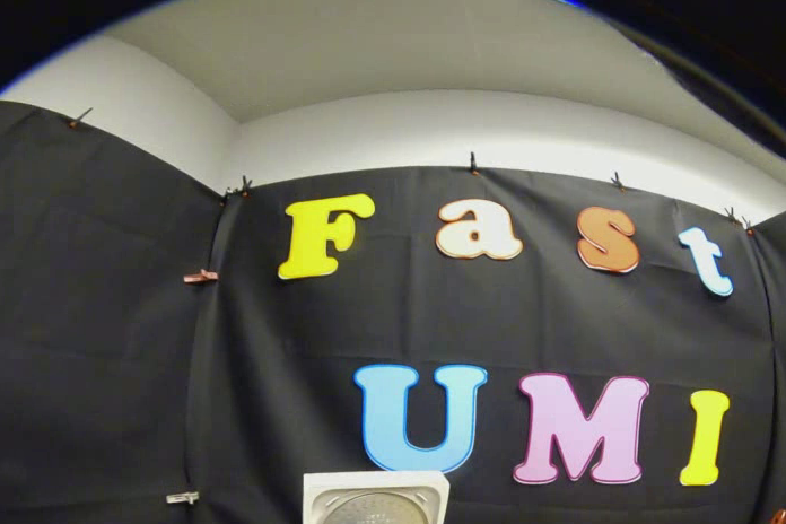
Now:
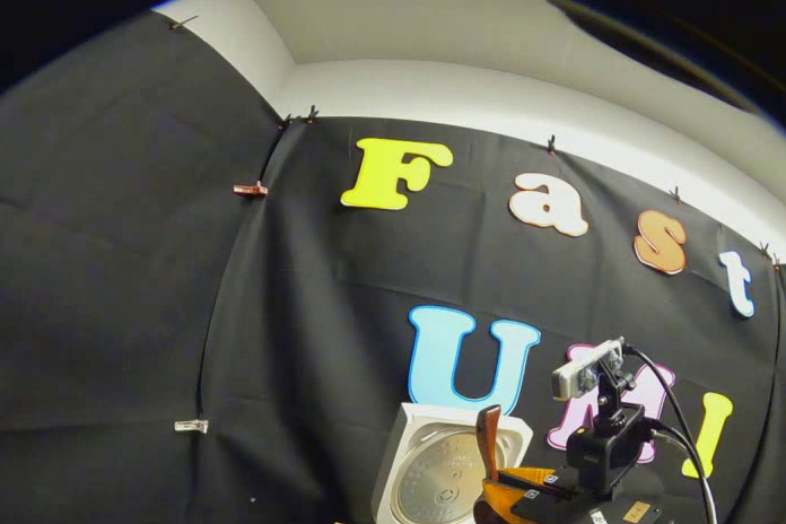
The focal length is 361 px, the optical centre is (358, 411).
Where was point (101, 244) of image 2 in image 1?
[72, 356]
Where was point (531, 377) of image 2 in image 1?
[484, 417]
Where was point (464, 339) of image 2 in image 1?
[409, 392]
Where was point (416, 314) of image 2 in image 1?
[360, 376]
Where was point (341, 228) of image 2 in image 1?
[284, 302]
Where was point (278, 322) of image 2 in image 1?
[243, 398]
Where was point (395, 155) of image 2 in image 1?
[321, 216]
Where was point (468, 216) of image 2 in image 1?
[397, 264]
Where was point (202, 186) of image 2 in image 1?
[153, 283]
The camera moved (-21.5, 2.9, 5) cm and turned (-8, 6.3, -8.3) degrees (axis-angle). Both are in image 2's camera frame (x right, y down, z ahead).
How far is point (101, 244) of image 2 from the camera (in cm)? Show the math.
In image 1: (72, 356)
Lens distortion: too large to triangulate
Depth by eye ≈ 48.8 cm
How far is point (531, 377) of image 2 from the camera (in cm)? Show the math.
In image 1: (484, 417)
Lens distortion: too large to triangulate
Depth by eye ≈ 84.7 cm
